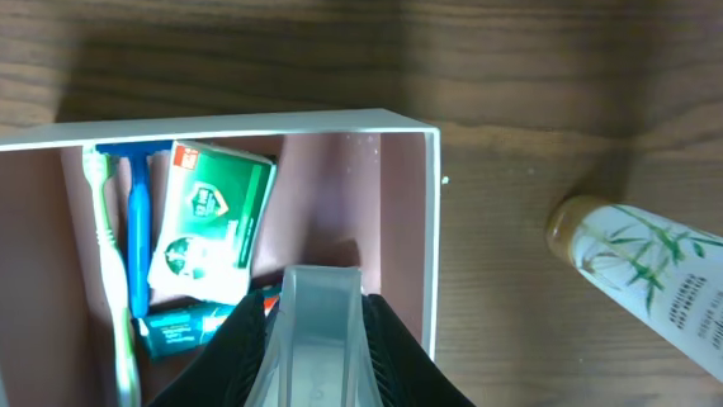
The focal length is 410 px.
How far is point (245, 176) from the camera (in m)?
0.217
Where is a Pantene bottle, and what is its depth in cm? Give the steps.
Location: (651, 260)
Edge pixels: (628, 309), (690, 229)
Size in the image = sqrt((690 - 628)^2 + (309 - 229)^2) = 101 px
Real size: about 4.8 cm
Distance from the camera = focal length * real size / size in the image = 410 * 4.8 / 101 = 19.5 cm
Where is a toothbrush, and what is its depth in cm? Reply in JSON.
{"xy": [98, 170], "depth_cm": 21.9}
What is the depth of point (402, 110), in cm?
24.5
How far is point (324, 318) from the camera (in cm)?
8.4
